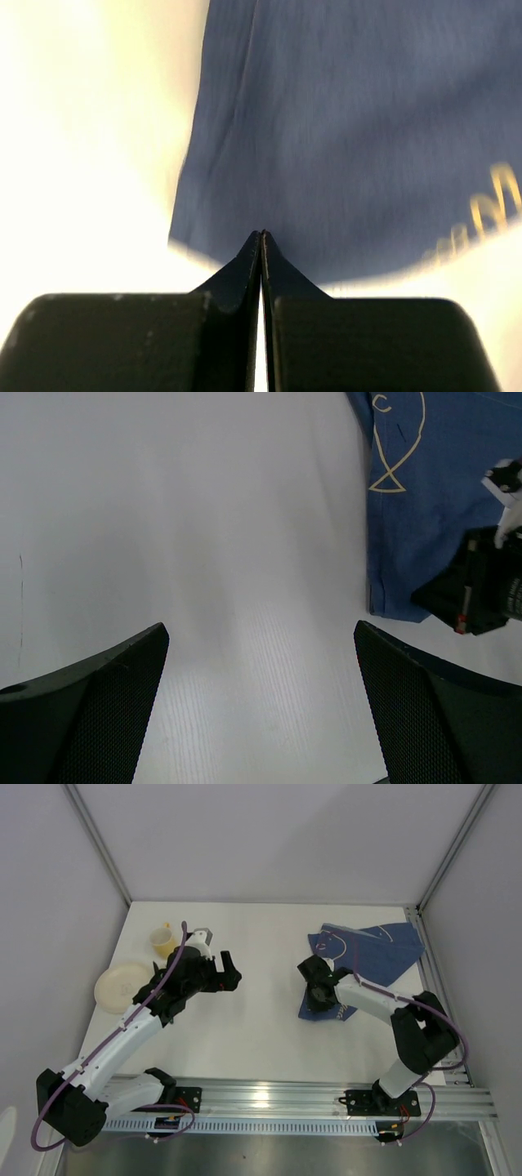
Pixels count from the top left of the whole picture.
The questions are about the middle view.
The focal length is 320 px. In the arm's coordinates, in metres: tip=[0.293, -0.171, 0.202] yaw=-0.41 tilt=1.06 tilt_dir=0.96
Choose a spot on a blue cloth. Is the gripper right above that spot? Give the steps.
Blue cloth: at (441, 490)
Spot straight below the gripper: (199, 630)
Error right in the picture ≈ 0.339 m
Error up in the picture ≈ 0.198 m
Picture right, in the arm's axes = (cos(yaw), sin(yaw)) = (cos(-0.41), sin(-0.41)) = (0.917, -0.399)
Picture up, in the arm's axes = (-sin(yaw), cos(yaw)) = (0.399, 0.917)
Move = error right * picture right + error up * picture up = 0.339 * (0.917, -0.399) + 0.198 * (0.399, 0.917) = (0.390, 0.046) m
Goal = tip + move = (0.293, -0.171) + (0.390, 0.046) = (0.683, -0.125) m
Length of the move = sqrt(0.390^2 + 0.046^2) = 0.393 m
Lined up (within 0.02 m)? 0.393 >= 0.02, so no
